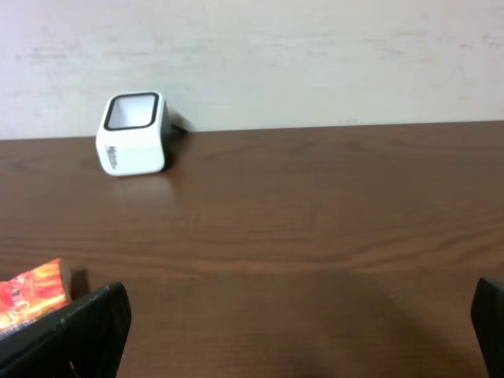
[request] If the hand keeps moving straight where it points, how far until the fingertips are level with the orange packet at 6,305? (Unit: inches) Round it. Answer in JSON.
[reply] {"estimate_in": 5}
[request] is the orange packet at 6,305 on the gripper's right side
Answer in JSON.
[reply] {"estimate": false}
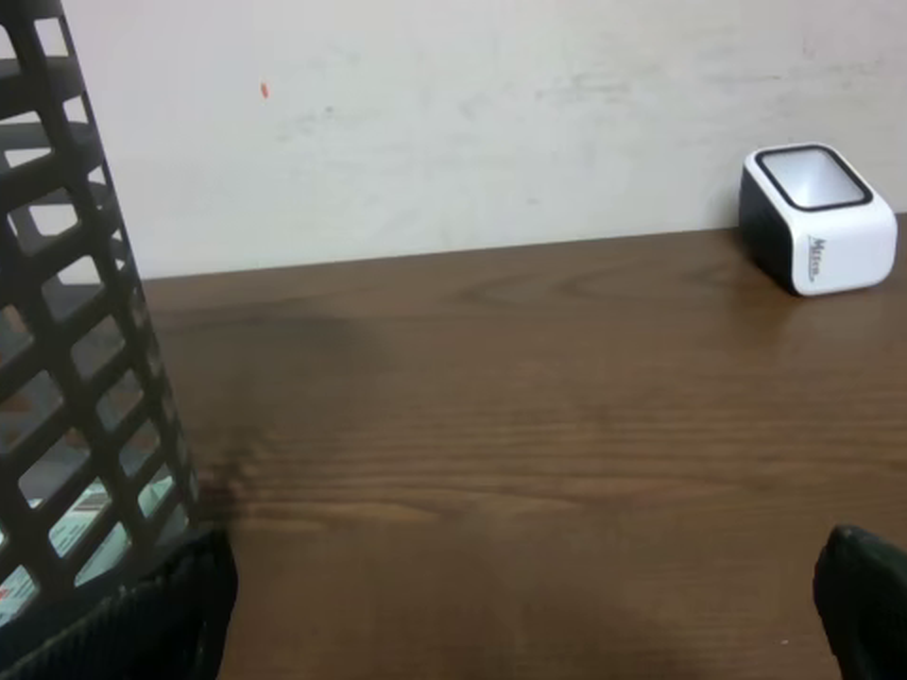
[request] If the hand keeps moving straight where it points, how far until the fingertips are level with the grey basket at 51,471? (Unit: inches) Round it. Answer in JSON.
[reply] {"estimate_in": 3}
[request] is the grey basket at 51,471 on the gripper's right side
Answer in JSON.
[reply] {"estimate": false}
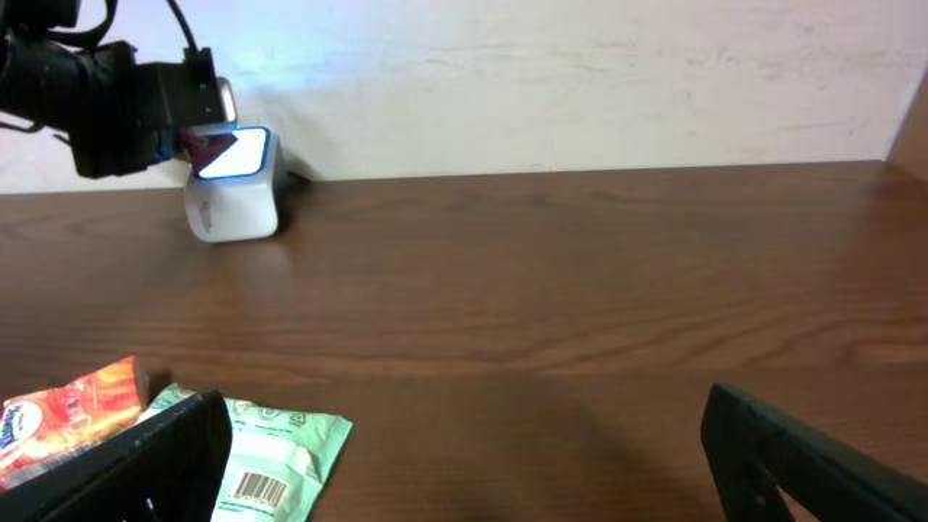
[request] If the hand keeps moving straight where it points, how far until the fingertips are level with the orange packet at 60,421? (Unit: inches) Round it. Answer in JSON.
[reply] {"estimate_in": 5}
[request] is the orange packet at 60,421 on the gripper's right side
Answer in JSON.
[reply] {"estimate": false}
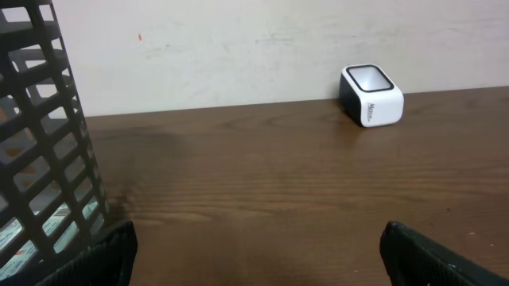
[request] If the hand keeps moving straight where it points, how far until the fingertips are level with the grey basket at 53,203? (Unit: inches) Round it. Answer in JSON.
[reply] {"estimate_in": 3}
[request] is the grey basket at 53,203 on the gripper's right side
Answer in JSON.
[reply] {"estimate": false}
